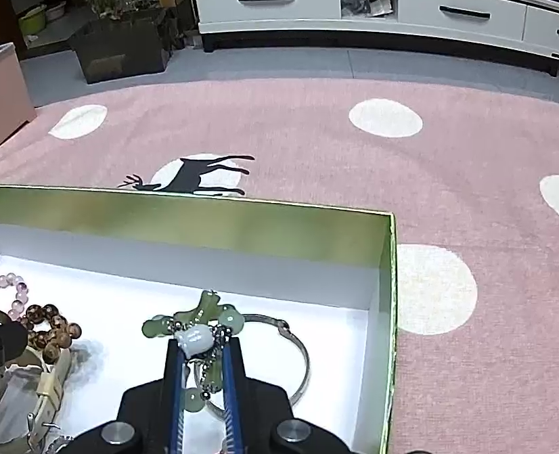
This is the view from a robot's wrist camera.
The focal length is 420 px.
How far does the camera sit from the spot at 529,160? 33.7 centimetres.
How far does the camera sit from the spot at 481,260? 25.5 centimetres.
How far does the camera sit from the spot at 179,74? 156.5 centimetres.
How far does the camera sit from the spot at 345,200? 30.1 centimetres.
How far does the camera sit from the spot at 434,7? 146.7 centimetres.
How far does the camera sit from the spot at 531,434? 16.9 centimetres.
